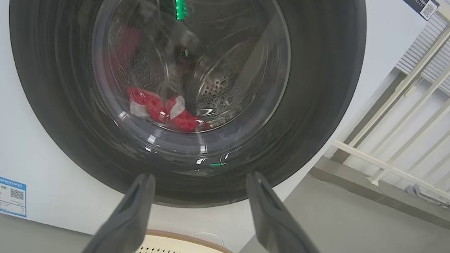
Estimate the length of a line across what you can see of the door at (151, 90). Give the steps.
Physical span ~ 48.4 cm
Endpoints: (24, 90), (354, 90)
Span in pixels = 354 - 24 = 330 px
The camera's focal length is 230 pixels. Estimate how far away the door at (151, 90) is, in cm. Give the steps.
Distance = focal length * physical span / span in pixels = 230 * 48.4 / 330 = 33.7 cm
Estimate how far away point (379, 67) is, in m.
0.369
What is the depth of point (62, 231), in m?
0.545
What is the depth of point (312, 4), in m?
0.291
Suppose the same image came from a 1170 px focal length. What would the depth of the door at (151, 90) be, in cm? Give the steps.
Distance = focal length * physical span / span in pixels = 1170 * 48.4 / 330 = 171.6 cm
